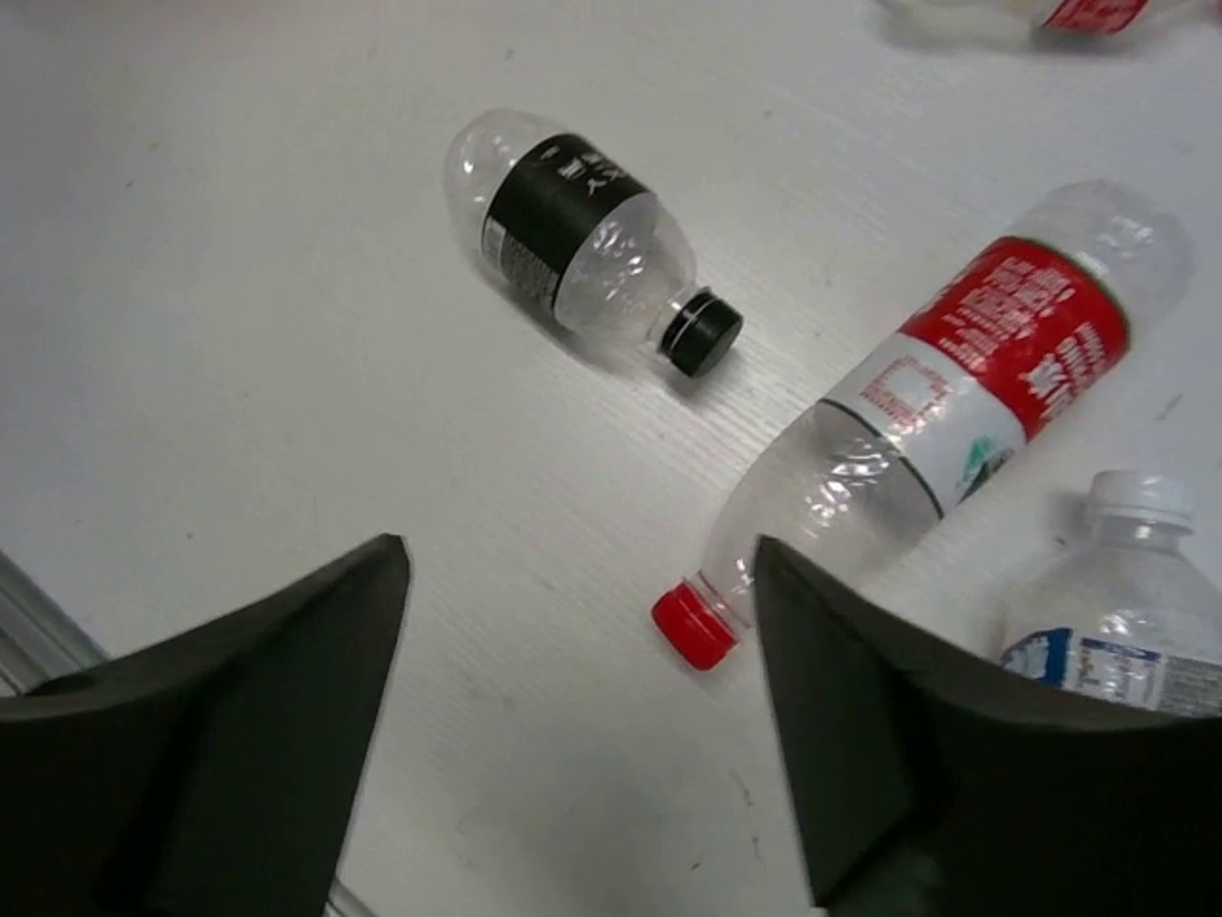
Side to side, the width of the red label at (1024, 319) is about 5.8 cm.
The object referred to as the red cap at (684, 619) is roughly 3.1 cm long.
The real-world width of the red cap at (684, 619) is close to 1.9 cm.
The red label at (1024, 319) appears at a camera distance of 24.8 cm.
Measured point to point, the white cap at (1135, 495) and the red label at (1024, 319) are 7.2 cm apart.
